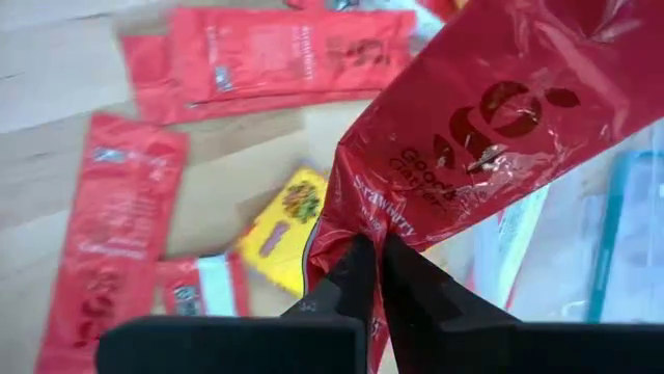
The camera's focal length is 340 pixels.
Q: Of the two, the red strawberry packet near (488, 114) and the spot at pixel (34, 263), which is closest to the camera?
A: red strawberry packet near (488, 114)
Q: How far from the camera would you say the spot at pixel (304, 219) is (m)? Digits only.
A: 0.223
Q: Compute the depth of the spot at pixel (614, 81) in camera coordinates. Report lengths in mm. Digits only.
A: 77
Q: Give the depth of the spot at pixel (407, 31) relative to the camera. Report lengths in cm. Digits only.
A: 23.3
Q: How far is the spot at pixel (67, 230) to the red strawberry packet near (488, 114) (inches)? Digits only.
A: 8.3
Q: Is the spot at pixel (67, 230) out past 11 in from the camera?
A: No
